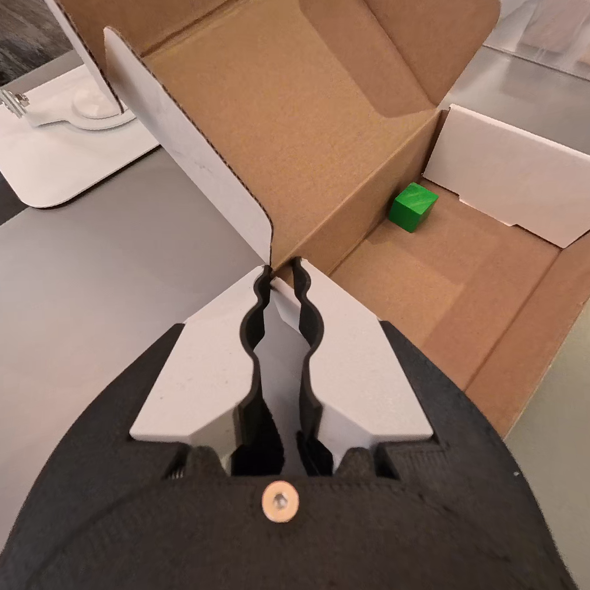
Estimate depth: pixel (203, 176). 123mm.
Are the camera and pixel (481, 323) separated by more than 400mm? No.
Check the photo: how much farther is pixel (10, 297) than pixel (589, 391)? 29mm.
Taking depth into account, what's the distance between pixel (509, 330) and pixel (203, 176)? 180mm.
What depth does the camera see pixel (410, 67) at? 174mm.
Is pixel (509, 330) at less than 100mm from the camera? No.
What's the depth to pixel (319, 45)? 156mm.
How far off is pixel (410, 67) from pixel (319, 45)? 57mm.
